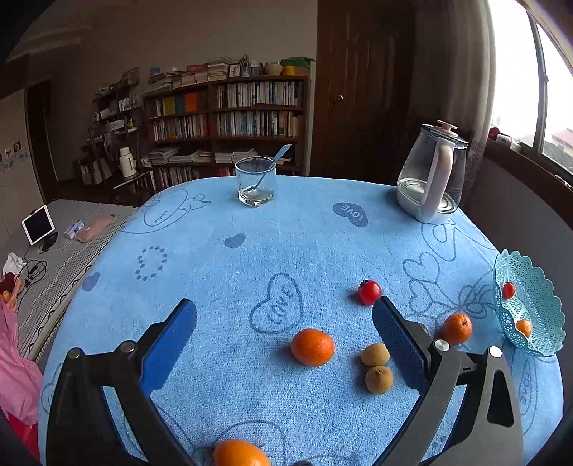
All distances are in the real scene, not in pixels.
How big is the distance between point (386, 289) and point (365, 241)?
94mm

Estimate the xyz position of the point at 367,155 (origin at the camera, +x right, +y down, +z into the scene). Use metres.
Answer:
(0.745, -0.729, 1.784)

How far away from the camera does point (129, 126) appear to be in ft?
5.95

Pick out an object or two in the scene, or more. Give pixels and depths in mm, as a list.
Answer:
- cherry tomato (369, 292): 231 mm
- white handle (429, 179): 313 mm
- spoon (282, 153): 336 mm

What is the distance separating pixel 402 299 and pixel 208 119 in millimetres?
2008

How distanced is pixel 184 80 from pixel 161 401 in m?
2.15

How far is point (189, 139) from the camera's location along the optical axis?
5.987 ft

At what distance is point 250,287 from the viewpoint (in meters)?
0.25

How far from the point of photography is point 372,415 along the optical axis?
136 mm

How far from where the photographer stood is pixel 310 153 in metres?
1.88

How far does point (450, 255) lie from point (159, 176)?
8.377 ft

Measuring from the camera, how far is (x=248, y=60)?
135.4 cm

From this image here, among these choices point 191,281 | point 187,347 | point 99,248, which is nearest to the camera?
point 187,347

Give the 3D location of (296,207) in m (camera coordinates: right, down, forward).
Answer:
(0.023, -0.054, 0.401)

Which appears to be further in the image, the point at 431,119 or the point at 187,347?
the point at 431,119

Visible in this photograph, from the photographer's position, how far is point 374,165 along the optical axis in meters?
1.82

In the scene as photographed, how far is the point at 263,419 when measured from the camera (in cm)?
13.8

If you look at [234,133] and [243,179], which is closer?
[243,179]
